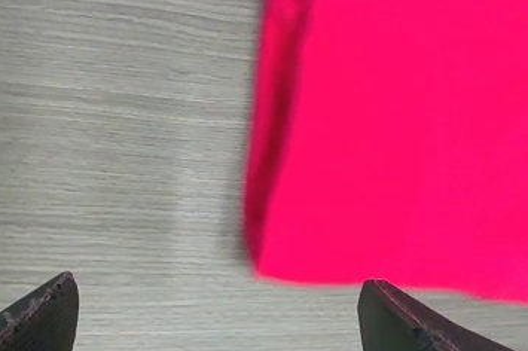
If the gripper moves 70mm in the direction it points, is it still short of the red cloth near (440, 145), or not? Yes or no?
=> Yes.
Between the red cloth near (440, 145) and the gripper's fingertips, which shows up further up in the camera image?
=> The red cloth near (440, 145).
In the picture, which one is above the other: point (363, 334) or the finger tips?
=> The finger tips.
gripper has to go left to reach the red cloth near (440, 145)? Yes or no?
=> No.
